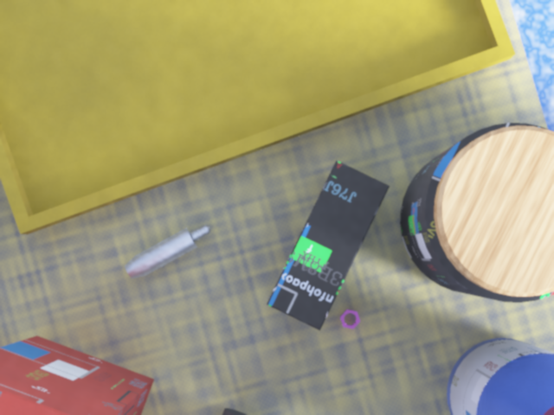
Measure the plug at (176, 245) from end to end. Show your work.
Real size ≈ 5.0 cm
Endpoints: (127, 272), (208, 228)
Size in pixels = √((208 − 127)² + (272 − 228)²) = 92 px
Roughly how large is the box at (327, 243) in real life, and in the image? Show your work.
Real size ≈ 7.8 cm
Endpoints: (293, 316), (362, 173)
Size in pixels = √((362 − 293)² + (316 − 173)²) = 159 px
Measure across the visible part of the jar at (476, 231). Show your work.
Real size ≈ 7.2 cm
Endpoints: (476, 131), (476, 295)
Size in pixels = 295 − 131 = 164 px
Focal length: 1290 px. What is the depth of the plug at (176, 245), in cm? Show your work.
Depth = focal length × real size ÷ size in pixels = 1290 × 5.0 ÷ 92 = 70.1 cm
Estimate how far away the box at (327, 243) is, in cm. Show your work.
Depth = focal length × real size ÷ size in pixels = 1290 × 7.8 ÷ 159 = 63.3 cm
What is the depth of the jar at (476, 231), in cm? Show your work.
Depth = focal length × real size ÷ size in pixels = 1290 × 7.2 ÷ 164 = 56.6 cm
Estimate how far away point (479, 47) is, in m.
0.702
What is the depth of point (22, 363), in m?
0.588
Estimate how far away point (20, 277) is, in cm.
70.3
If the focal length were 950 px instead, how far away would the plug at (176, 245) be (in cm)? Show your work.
Depth = focal length × real size ÷ size in pixels = 950 × 5.0 ÷ 92 = 51.6 cm
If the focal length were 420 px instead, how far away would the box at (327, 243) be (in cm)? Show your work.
Depth = focal length × real size ÷ size in pixels = 420 × 7.8 ÷ 159 = 20.6 cm
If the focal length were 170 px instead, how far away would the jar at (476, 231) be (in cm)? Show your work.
Depth = focal length × real size ÷ size in pixels = 170 × 7.2 ÷ 164 = 7.5 cm
